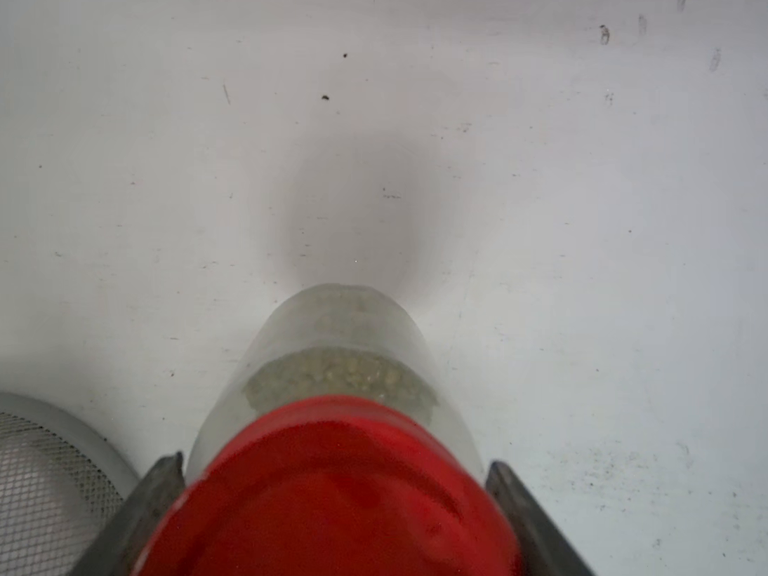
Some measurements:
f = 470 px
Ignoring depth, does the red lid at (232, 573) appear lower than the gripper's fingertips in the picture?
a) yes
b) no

a

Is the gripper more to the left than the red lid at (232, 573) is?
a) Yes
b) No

b

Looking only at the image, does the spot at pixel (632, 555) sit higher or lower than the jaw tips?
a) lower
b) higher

a

